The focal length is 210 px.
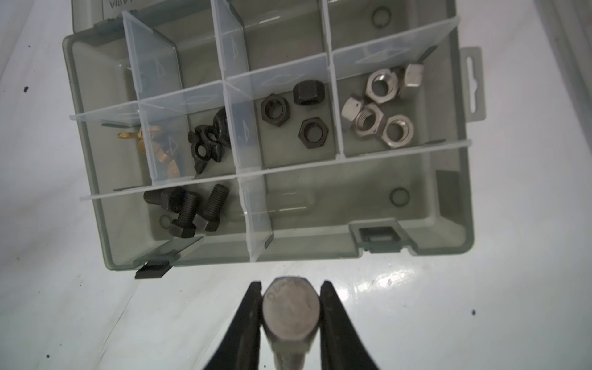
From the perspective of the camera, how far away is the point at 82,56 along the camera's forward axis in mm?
189

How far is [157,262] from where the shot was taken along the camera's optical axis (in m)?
0.180

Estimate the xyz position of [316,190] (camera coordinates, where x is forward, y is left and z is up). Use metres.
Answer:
(0.196, -0.025, -0.011)

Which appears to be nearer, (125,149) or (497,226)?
(497,226)

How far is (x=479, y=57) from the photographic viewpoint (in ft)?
0.426

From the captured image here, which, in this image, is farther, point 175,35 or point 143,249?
point 143,249

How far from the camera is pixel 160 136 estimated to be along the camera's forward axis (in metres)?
0.177

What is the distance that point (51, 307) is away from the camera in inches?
11.01

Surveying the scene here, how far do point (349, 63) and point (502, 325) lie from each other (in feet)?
0.784

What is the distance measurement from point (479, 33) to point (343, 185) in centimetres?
15.3

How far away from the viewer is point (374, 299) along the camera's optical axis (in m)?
0.195

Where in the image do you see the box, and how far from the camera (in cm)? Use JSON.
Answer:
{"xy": [448, 224], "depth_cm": 15.3}

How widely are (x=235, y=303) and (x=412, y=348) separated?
0.579 feet

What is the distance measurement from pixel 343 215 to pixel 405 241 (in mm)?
59

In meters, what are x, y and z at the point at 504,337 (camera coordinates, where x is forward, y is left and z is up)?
(0.176, -0.183, -0.127)

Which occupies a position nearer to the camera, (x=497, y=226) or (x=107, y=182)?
(x=497, y=226)

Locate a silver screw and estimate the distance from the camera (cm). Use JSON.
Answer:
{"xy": [289, 315], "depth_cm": 6.9}

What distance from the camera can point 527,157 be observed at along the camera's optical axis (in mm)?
163

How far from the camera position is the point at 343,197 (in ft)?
0.630
